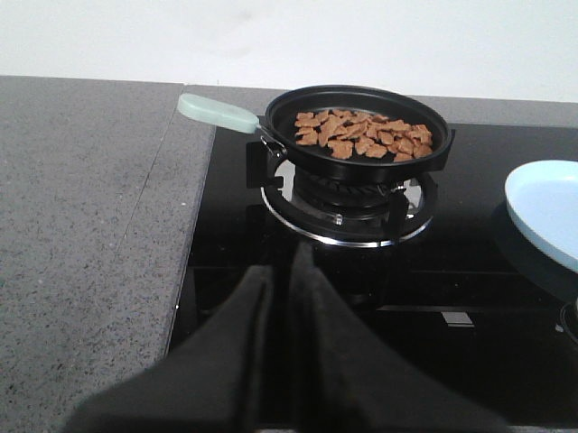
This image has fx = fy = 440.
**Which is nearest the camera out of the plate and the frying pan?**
the frying pan

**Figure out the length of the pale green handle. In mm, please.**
around 65 mm

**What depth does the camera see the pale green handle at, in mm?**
around 342 mm

